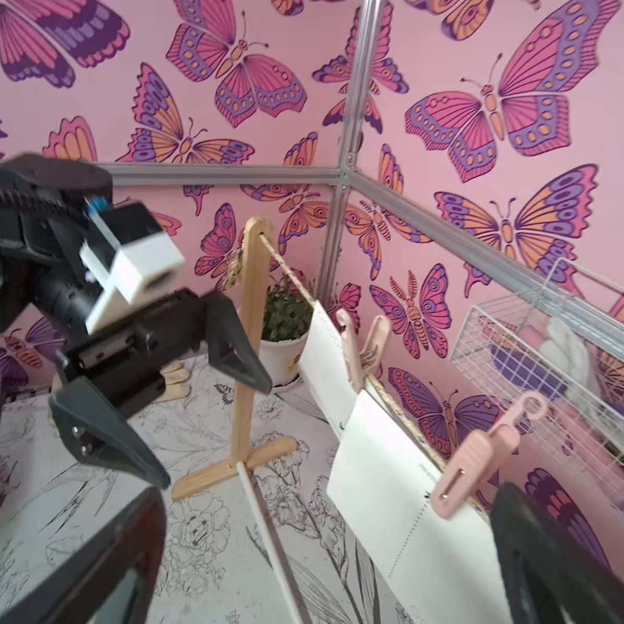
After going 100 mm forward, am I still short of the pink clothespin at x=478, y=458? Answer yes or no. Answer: No.
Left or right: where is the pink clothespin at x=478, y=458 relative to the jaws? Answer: Right, that's it.
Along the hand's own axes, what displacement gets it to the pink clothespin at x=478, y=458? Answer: Move the gripper 72 mm right, 50 mm down and 60 mm forward.
